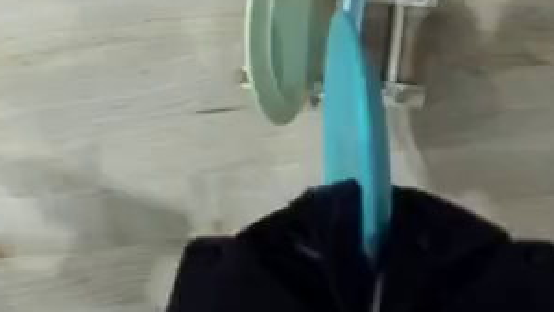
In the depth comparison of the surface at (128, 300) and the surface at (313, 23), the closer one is the surface at (313, 23).
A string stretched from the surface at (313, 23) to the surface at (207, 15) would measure 4.7 in.
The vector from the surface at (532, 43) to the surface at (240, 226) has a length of 9.6 in.
